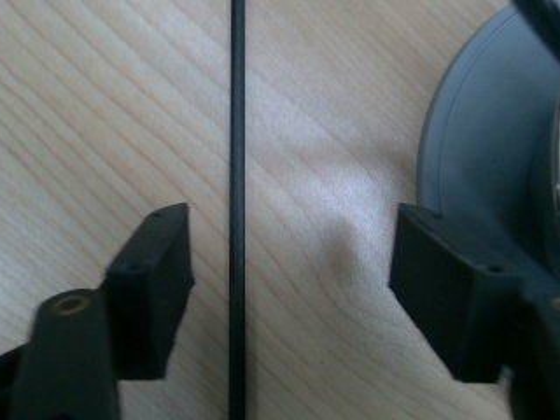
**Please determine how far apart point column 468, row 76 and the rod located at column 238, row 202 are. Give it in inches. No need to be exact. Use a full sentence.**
A straight line from point column 468, row 76 to the rod located at column 238, row 202 would be 3 inches long.

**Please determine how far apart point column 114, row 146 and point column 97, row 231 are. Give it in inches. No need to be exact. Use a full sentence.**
A straight line from point column 114, row 146 to point column 97, row 231 would be 1 inch long.

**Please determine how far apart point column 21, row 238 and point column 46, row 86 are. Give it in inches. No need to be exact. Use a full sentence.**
A straight line from point column 21, row 238 to point column 46, row 86 would be 2 inches long.

